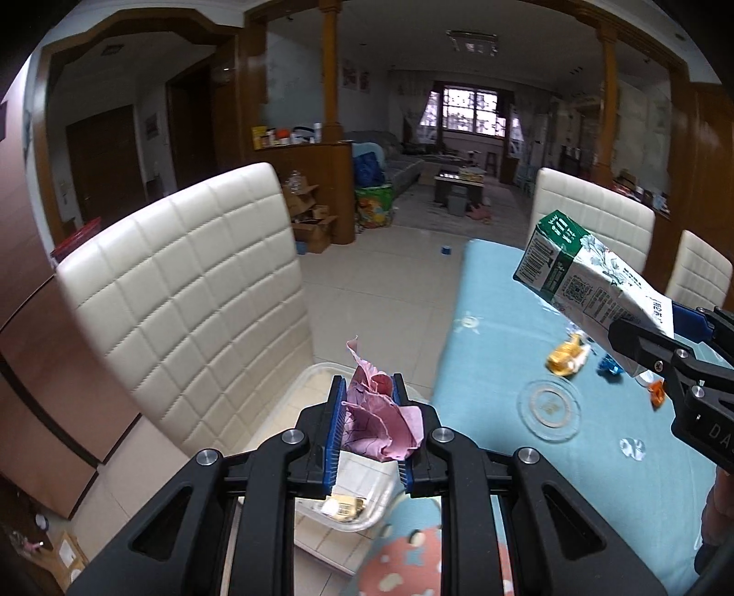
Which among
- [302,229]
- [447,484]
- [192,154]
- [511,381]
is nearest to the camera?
[447,484]

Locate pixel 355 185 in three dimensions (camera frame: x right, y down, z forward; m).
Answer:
(-0.113, -1.198, 2.504)

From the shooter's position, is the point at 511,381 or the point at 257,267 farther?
the point at 257,267

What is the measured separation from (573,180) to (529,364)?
557 mm

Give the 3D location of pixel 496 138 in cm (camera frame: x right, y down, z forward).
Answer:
(260.1, -349.9, 448.9)

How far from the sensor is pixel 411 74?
13.556ft

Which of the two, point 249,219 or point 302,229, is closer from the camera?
point 249,219

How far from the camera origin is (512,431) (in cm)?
24.5

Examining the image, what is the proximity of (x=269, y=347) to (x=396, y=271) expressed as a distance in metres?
1.560

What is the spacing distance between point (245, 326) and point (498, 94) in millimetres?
6179

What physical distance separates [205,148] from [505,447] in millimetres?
3727

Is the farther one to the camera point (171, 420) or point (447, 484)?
point (171, 420)

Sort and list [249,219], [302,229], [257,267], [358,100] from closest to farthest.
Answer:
[249,219] → [257,267] → [302,229] → [358,100]

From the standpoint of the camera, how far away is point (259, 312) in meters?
0.472

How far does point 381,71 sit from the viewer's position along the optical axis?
388.6 cm

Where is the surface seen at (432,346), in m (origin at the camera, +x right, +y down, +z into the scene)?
(0.330, 0.178, 1.406)

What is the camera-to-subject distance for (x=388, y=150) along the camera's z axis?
4.347m

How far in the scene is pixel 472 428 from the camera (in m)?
0.253

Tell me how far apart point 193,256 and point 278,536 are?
1.282 feet

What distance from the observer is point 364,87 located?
11.659 feet

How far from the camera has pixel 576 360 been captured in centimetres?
29.2

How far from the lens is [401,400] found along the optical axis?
96 mm

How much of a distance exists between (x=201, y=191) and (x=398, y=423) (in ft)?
1.360
